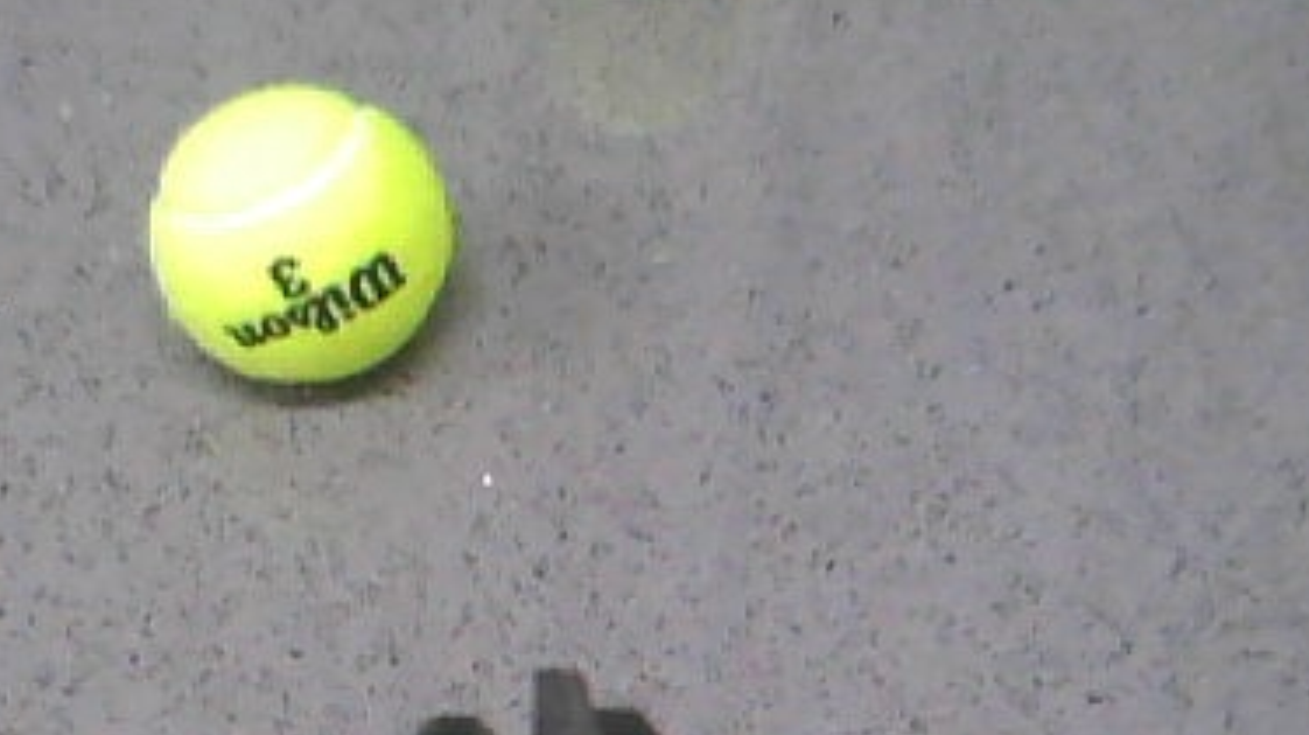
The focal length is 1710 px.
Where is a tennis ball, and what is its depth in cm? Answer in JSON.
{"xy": [299, 215], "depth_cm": 36.6}
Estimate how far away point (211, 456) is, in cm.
39.7
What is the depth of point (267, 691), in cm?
35.6
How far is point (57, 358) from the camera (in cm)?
41.7
